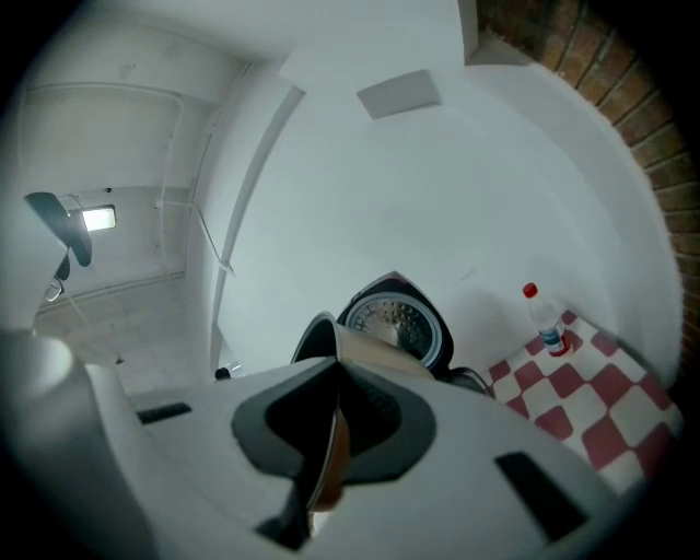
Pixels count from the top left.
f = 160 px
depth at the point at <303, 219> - 67.8 cm
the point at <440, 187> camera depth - 39.7 cm
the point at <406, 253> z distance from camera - 49.0 cm
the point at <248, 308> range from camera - 109.4 cm
